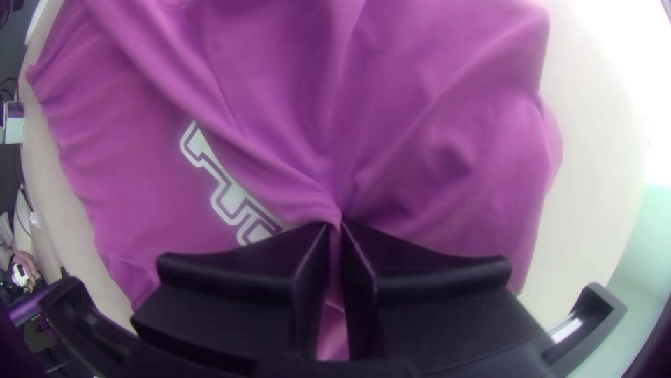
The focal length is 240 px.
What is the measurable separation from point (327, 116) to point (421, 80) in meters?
0.048

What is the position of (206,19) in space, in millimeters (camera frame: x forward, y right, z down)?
(104, -74, -80)

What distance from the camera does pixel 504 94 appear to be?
0.102 meters

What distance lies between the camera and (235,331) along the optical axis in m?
0.029

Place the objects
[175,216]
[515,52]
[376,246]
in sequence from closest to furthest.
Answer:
[376,246]
[515,52]
[175,216]

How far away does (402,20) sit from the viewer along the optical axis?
4.04 inches

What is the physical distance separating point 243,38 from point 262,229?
10.1cm

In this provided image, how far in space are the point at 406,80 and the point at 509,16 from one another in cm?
8.9

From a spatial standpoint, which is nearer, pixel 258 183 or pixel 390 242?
pixel 390 242

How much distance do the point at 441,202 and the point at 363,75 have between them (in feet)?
0.230

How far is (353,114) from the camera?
108 millimetres

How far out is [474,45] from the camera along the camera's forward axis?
101 millimetres

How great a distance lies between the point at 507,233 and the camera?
104mm

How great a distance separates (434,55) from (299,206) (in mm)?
97

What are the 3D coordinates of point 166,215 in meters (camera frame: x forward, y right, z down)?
(0.119, -0.105, 0.034)

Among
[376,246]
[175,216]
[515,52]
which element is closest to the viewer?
[376,246]

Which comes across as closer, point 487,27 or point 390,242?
point 390,242

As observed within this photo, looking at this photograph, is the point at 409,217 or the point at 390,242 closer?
the point at 390,242

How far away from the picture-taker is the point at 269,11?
0.105 meters

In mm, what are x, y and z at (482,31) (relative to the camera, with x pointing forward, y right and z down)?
(100, 81, -71)

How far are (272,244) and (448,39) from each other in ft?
0.400

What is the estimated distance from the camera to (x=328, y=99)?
10.7cm

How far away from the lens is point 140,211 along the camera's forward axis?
0.118 metres
